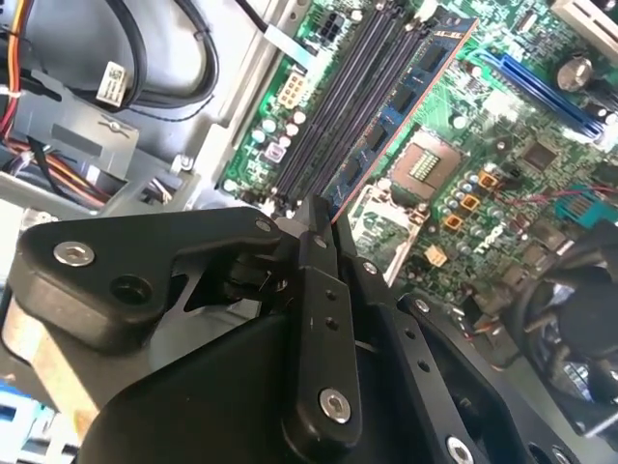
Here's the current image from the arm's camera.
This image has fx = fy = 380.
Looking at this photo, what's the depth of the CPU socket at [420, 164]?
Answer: 26.6 centimeters
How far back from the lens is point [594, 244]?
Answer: 23.2 centimeters
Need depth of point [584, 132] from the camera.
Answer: 25.3 centimeters
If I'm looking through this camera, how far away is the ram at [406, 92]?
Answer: 14.0 centimeters
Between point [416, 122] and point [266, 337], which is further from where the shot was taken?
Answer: point [416, 122]
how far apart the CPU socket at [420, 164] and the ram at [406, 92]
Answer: 13.3 centimeters
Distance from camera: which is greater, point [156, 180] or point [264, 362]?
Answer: point [156, 180]
